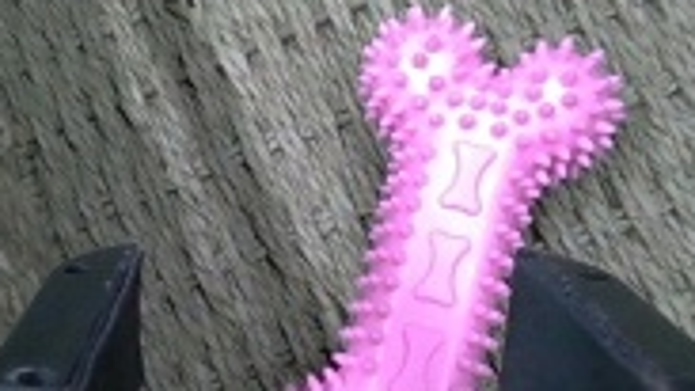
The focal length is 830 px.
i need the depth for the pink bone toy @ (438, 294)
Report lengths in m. 0.175 m or so.
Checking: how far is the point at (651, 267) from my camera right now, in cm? Maybe 20.7 cm.
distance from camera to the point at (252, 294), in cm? About 20.2 cm.
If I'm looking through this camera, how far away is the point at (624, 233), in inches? 8.3 in from the camera.
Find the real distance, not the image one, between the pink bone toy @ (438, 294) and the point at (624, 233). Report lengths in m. About 0.060 m.
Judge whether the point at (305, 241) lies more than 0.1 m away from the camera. Yep
